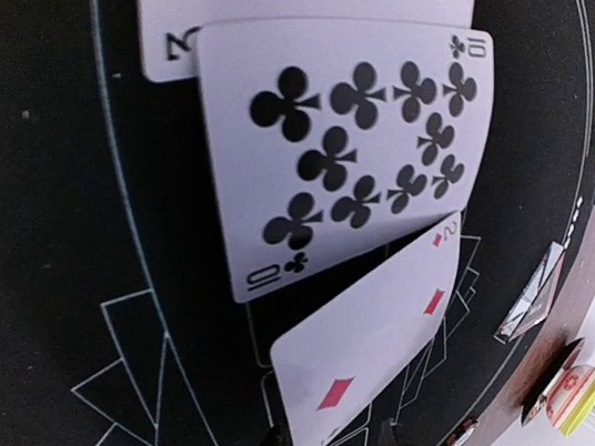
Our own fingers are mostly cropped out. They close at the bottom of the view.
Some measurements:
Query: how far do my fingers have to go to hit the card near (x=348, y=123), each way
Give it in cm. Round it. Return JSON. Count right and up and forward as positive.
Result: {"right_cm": 0, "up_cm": 8, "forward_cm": 2}
